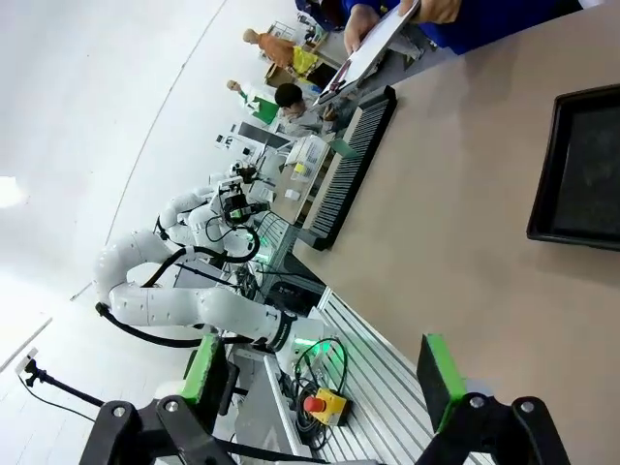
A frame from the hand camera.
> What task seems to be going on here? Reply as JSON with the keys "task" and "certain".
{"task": "unclear; the gripper is empty above a work table", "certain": false}
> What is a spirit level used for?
A spirit level is used to check whether a surface is perfectly horizontal or vertical.
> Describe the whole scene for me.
The view is tilted and shows a brown table in a bright workspace, with a black ribbed rack and a dark tray on it. White robot arms stand beside the table, and a yellow box with a red button sits on a metal surface near them. People are visible in the background, including someone in blue holding a clipboard.
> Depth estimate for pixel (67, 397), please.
2.42 meters
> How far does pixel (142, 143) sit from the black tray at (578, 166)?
5.27 meters
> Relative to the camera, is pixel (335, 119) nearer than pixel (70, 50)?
yes
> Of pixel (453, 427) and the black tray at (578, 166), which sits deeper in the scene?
the black tray at (578, 166)
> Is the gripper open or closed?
The gripper is open, with its two fingers spread apart.
